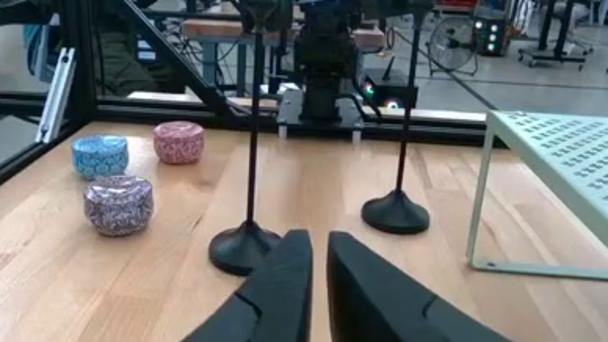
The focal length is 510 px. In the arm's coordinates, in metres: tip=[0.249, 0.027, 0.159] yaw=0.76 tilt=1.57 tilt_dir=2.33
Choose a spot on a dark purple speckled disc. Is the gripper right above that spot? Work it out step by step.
Dark purple speckled disc: pixel (118, 193)
Spot straight below the gripper: below the image
Offset right in the image ≈ -0.146 m
Offset up in the image ≈ 0.321 m
Image right, in the arm's axes = (cos(yaw), sin(yaw)) = (cos(0.76), sin(0.76)) = (0.725, 0.689)
Image up, in the arm's axes = (-sin(yaw), cos(yaw)) = (-0.689, 0.725)
Move = offset right × image right + offset up × image up = -0.146 × (0.725, 0.689) + 0.321 × (-0.689, 0.725) = (-0.327, 0.132) m
Goal = tip + move = (0.249, 0.027) + (-0.327, 0.132) = (-0.078, 0.159) m
Length of the move = √((-0.327)² + 0.132²) = 0.353 m
Lined up (within 0.02 m)? 0.353 ≥ 0.02, so no
